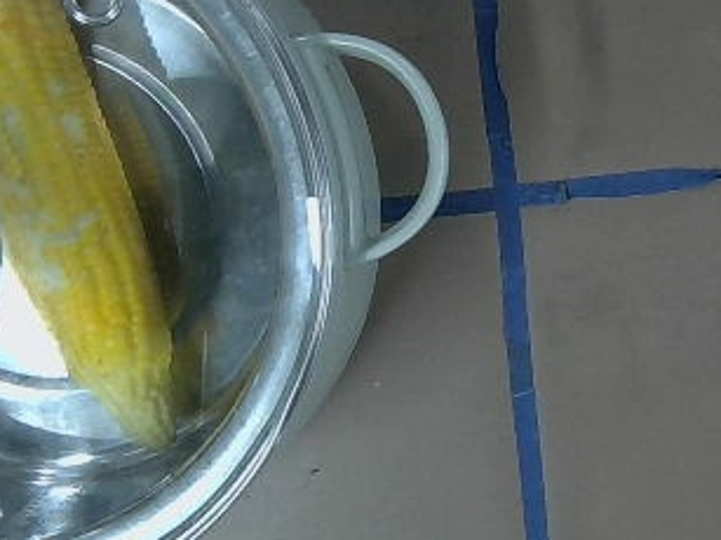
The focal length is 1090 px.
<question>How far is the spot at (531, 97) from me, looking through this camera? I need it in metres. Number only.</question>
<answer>0.444</answer>
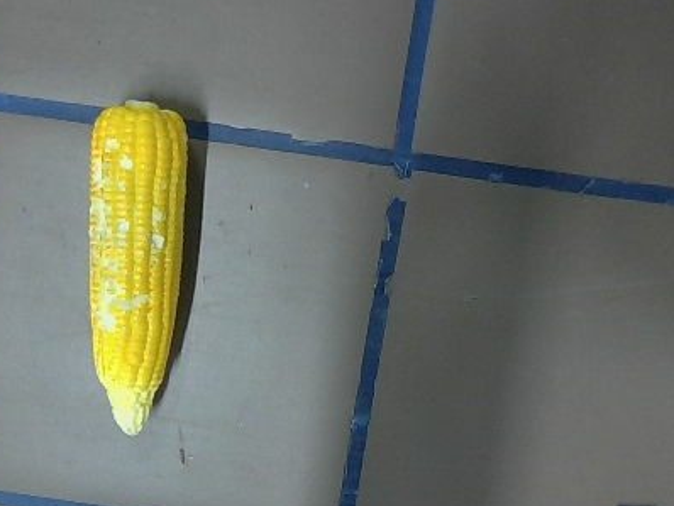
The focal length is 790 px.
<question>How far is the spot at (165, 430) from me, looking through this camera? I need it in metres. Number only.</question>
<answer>0.464</answer>
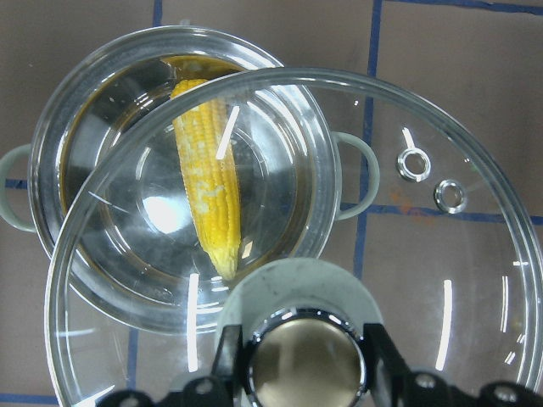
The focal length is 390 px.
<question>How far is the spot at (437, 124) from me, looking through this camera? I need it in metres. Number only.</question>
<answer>0.204</answer>
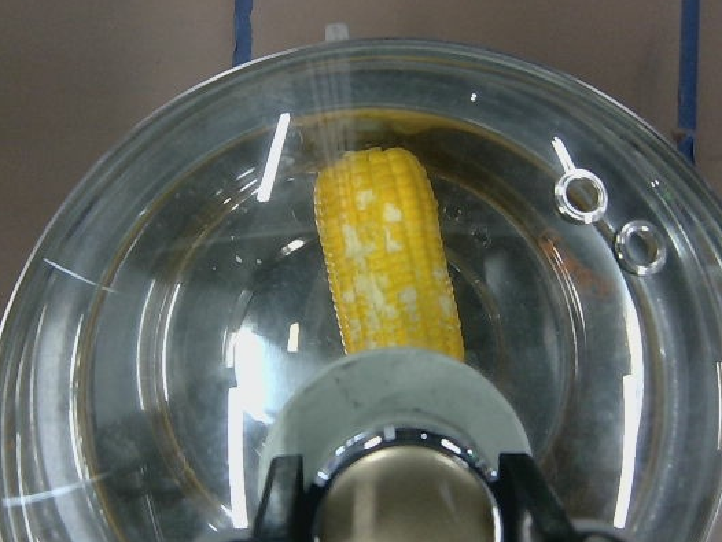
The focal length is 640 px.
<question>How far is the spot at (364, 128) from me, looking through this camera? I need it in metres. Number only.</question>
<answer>0.238</answer>
